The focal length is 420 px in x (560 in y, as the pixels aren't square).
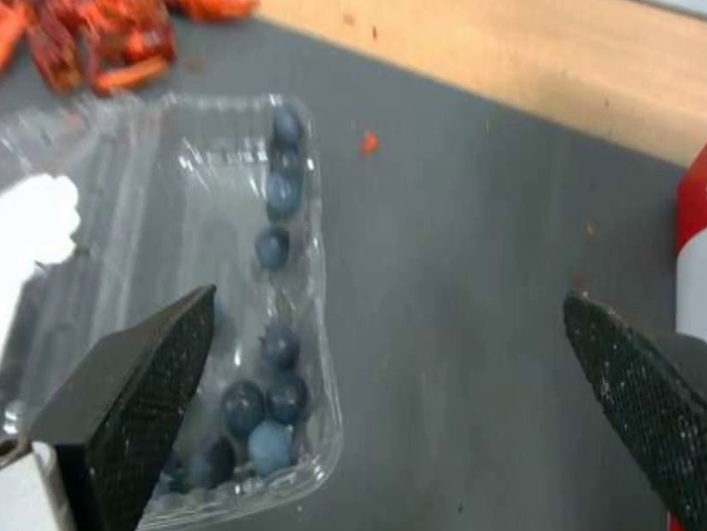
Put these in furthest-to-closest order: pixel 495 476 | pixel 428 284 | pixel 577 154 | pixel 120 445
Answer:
pixel 577 154, pixel 428 284, pixel 495 476, pixel 120 445

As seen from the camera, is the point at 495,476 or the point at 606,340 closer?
the point at 606,340

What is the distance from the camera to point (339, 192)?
29.2 centimetres

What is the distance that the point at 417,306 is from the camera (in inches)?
9.72

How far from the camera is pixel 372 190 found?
29.6 cm

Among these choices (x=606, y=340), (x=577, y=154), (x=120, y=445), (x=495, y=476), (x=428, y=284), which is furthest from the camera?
(x=577, y=154)

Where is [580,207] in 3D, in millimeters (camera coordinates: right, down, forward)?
(163, -31, 300)

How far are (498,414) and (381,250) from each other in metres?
0.101

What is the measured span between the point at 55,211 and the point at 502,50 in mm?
383

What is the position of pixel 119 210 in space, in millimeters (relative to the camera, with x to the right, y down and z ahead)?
(-128, -22, 229)

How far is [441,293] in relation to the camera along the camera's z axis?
252 mm

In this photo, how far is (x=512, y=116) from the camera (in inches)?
13.90

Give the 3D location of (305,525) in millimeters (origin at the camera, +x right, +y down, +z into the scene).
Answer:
(-21, 86, 182)

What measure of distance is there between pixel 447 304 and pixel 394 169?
0.314 ft

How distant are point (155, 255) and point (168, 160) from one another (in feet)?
0.199

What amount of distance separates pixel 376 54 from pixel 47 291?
29.8cm

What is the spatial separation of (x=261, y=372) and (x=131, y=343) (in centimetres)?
13.0

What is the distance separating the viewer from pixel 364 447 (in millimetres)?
201

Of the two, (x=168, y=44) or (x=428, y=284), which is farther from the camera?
(x=168, y=44)

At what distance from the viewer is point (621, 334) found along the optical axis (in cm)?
9.5

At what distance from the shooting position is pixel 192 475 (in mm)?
173

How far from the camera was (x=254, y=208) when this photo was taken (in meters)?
0.278

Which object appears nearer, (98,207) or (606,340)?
(606,340)
